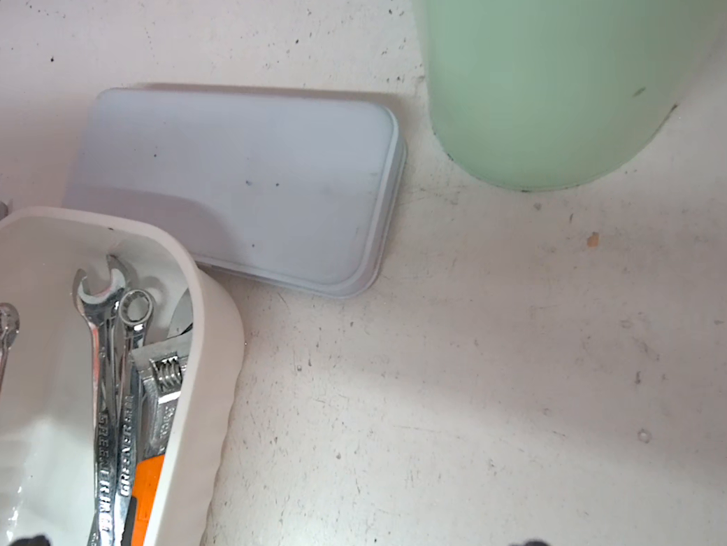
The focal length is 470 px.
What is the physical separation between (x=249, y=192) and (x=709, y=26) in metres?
0.19

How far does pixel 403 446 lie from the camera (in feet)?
0.74

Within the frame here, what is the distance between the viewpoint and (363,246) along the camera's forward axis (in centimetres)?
22.9

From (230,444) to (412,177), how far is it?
166mm

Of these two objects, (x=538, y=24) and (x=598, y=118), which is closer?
(x=538, y=24)

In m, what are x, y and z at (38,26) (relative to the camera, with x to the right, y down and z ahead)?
(-0.271, -0.191, 0.364)

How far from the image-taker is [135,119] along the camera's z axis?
11.03 inches

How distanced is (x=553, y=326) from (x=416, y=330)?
60mm

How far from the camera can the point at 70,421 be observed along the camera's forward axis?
10.71 inches

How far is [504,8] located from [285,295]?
164 mm

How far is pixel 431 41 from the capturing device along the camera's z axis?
0.19 m

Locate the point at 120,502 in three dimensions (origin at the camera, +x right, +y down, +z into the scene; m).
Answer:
(-0.137, 0.121, 0.242)

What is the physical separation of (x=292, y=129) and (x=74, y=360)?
0.650ft

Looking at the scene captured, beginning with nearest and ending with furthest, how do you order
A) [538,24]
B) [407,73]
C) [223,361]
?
[538,24]
[223,361]
[407,73]

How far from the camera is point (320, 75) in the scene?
28.5 cm

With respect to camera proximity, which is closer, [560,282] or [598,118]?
[598,118]

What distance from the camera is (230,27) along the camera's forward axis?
31.1cm

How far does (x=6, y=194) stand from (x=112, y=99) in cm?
13.1

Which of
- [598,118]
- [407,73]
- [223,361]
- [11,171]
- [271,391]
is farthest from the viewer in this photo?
[11,171]

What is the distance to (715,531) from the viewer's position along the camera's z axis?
0.20m

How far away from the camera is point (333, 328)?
248 mm

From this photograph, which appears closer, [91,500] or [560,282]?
[560,282]

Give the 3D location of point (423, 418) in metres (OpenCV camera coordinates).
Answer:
(0.027, 0.065, 0.228)
